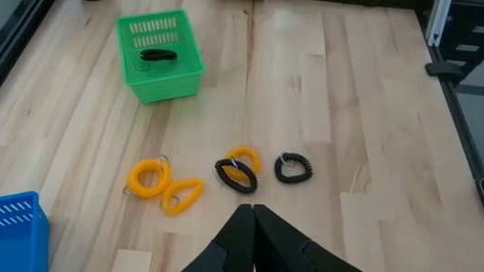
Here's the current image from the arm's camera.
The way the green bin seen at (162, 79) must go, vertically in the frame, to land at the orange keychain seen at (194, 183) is down.
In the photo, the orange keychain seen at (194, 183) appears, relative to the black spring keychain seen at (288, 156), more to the left.
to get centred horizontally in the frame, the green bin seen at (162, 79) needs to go right.
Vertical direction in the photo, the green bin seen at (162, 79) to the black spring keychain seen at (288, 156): down.
